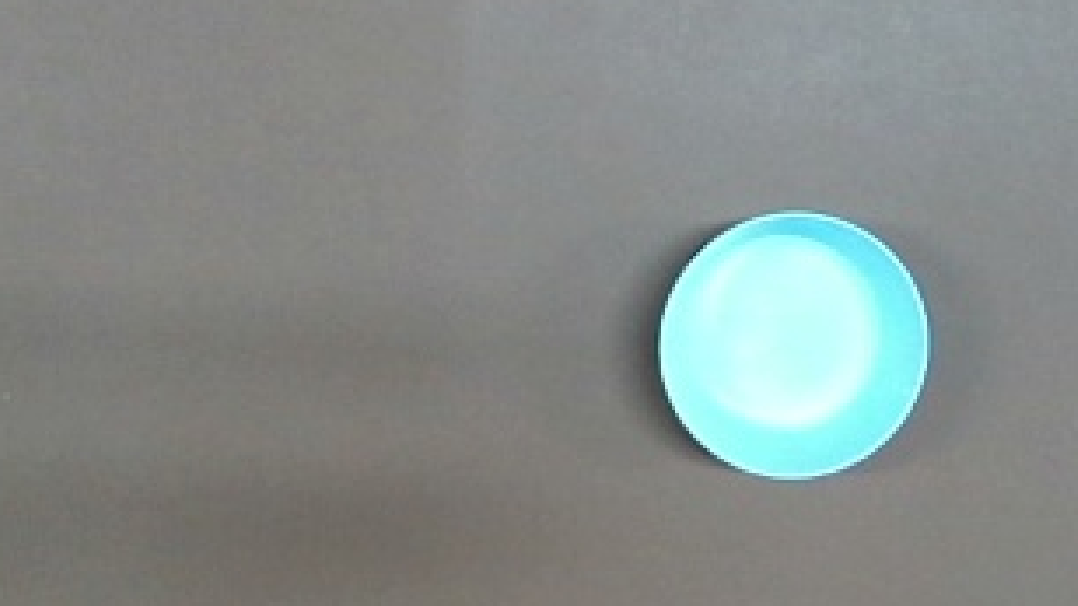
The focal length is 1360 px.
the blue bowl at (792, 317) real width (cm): 12.3
